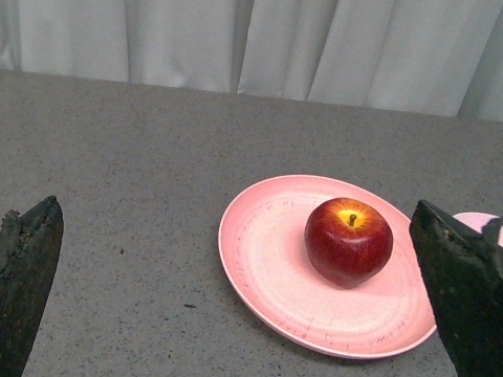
Mirror this picture across its horizontal midline: is the apple at (x=347, y=235) now left or right of centre?
=> Right
For the shortest reach from an image edge to the plate at (x=379, y=318), should the arm enter from the left or right edge?
=> Right
